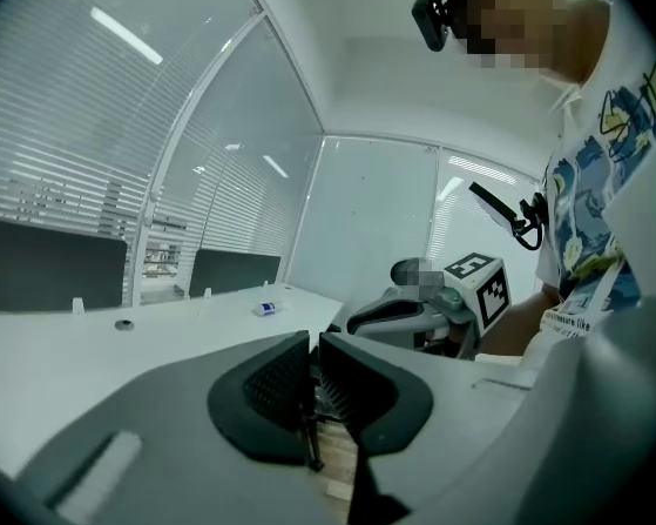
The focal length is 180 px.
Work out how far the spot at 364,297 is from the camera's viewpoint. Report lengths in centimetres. 149.5 cm
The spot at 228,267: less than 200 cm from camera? yes
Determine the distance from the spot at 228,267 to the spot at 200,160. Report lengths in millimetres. 558 mm
